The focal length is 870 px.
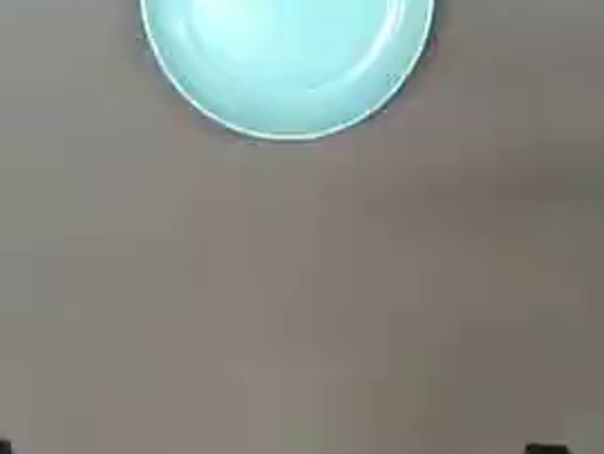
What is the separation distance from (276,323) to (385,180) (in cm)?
13.9

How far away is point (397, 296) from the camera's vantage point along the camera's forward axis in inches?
26.22

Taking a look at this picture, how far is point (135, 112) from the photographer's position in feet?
2.07

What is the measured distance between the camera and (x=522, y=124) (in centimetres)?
62.8

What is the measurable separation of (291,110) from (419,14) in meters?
0.11

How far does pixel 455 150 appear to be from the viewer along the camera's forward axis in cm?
63.5

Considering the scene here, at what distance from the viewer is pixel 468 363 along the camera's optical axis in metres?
0.68

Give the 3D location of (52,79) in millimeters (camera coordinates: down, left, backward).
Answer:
(-107, 180, -625)

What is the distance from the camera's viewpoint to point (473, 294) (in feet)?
2.18

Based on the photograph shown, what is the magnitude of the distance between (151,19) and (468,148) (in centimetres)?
24.5

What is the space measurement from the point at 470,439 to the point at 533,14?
1.096 feet

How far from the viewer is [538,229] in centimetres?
65.0

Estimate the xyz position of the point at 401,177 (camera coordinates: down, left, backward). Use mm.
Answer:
(-37, -74, -641)

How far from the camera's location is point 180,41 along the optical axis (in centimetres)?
60.0

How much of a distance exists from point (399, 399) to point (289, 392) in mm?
86

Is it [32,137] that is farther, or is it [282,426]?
[282,426]

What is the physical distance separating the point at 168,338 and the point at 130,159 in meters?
0.14

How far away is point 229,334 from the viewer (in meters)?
0.68

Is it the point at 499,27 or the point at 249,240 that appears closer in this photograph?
the point at 499,27

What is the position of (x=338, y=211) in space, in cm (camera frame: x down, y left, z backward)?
(-1.3, -2.8, -64.8)
